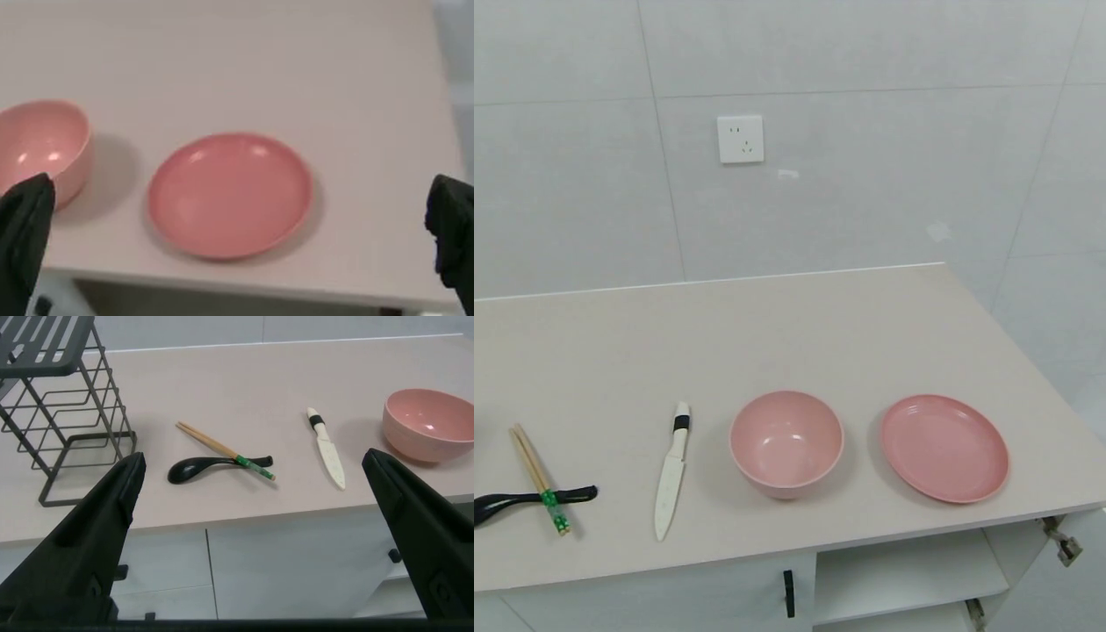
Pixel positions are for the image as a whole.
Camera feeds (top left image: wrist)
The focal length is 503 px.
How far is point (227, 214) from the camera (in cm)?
52.1
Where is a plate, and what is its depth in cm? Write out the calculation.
Position in the image: (230, 195)
Edge pixels: (146, 197), (313, 197)
Apparent size = 313 - 146 = 167 px
Actual size ≈ 17.0 cm
Distance from the camera = focal length · actual size / apparent size = 503 · 17.0 / 167 = 51.2 cm
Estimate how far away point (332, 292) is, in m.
0.439
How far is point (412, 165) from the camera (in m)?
0.522
